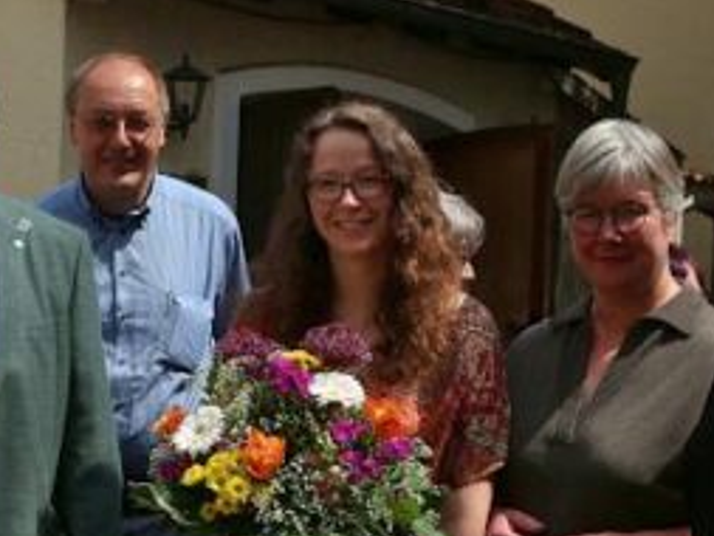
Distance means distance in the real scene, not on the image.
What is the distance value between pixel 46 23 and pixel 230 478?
6715mm

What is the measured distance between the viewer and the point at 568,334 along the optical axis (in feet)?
13.1

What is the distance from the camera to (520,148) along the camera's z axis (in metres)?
11.9

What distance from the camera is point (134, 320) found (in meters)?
4.69

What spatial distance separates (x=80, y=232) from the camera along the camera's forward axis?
437cm

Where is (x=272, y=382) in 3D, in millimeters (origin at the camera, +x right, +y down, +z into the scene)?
(-157, 212, 3685)

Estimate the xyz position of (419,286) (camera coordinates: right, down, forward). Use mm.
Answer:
(119, 36, 3952)

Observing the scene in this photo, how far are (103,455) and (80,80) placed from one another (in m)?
1.00

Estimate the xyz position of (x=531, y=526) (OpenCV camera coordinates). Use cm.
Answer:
(33, 49, 382)

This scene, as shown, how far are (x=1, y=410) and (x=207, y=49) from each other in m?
7.27

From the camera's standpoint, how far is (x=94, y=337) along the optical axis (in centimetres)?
427

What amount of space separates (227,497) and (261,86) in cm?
800

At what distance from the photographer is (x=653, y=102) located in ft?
69.6

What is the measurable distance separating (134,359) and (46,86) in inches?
218

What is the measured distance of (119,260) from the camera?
15.6 feet

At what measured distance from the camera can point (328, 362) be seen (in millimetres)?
3788

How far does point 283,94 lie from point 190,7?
1.36m

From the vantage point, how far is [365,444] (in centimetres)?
364
